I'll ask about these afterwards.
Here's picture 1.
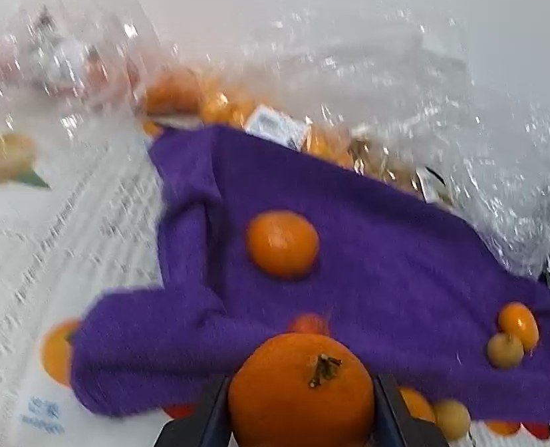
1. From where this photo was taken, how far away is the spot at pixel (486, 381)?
18.6 centimeters
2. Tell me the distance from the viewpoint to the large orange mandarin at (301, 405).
9.2 centimeters
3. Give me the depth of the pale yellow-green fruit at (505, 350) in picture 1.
24.3 centimeters
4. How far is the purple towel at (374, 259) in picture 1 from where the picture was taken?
30.5 centimeters
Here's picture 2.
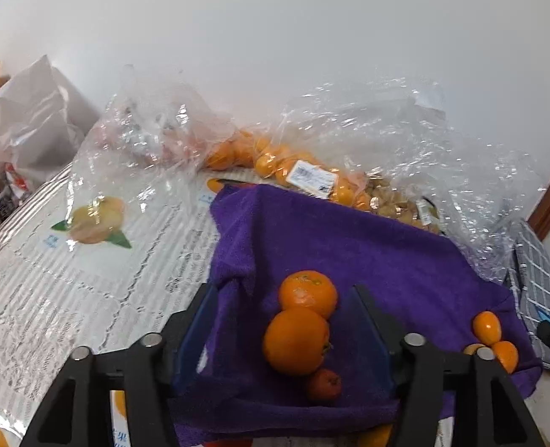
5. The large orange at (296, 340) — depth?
12.9 centimeters
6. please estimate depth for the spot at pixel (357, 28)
29.1 centimeters
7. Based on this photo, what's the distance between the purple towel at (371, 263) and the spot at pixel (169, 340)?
23.0 centimeters
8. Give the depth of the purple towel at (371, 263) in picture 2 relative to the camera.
25.9 centimeters
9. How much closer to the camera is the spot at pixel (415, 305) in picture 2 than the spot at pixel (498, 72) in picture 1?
25.1 centimeters
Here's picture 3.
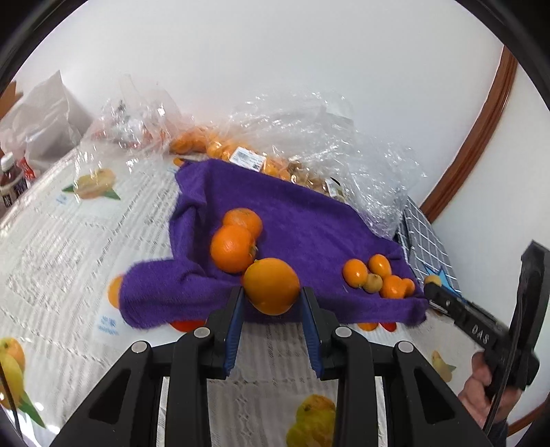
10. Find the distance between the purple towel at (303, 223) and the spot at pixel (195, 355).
26.7 centimeters
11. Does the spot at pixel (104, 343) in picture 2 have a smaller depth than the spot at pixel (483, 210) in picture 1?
Yep
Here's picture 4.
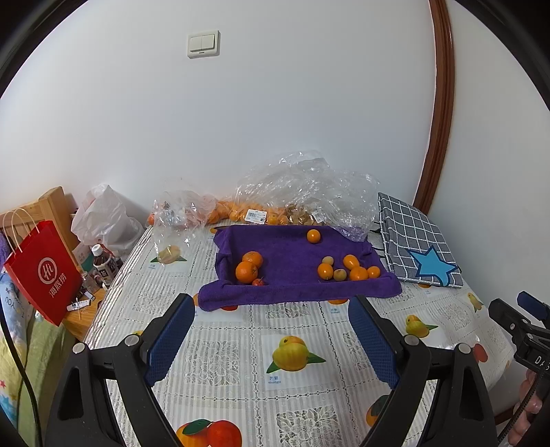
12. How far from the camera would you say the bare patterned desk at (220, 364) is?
25.4 centimeters
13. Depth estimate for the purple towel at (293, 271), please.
43.1 centimeters
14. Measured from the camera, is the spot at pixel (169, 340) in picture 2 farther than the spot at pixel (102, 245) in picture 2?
Nope
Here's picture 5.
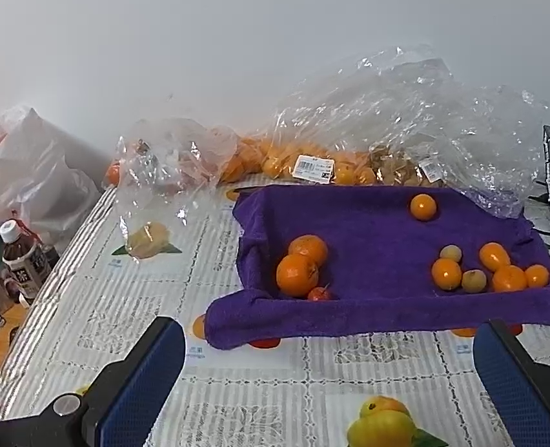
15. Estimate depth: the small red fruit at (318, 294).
36.9 centimeters
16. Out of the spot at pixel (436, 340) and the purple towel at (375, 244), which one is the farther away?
The purple towel at (375, 244)
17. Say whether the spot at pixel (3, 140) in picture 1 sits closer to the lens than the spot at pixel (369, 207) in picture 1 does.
Yep
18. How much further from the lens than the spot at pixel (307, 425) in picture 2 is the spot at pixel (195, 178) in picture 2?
19.8 centimeters
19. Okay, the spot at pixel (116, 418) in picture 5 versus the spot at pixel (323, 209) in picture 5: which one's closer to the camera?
The spot at pixel (116, 418) in picture 5
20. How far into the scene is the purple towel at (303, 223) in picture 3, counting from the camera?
31.2 centimeters
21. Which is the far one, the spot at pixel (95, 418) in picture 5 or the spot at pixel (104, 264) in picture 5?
The spot at pixel (104, 264) in picture 5
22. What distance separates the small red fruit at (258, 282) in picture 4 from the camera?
37.5 centimeters
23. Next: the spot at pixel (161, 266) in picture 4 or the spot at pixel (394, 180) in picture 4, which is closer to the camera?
The spot at pixel (161, 266) in picture 4
